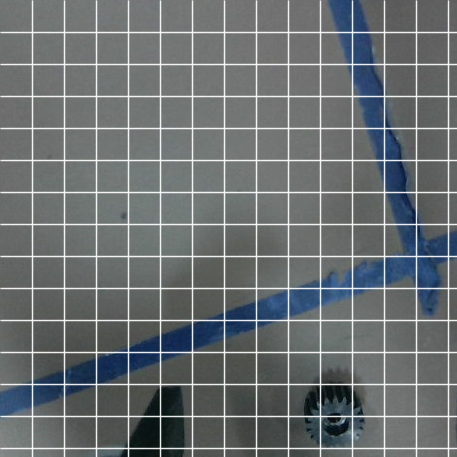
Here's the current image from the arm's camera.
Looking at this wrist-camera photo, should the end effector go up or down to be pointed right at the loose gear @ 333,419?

down

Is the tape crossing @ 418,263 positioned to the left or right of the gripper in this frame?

right

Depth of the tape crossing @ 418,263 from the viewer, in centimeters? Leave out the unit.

16.5

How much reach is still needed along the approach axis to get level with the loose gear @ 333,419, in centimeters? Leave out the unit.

0.8

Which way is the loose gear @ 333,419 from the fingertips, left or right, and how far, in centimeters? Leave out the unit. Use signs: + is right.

0.7

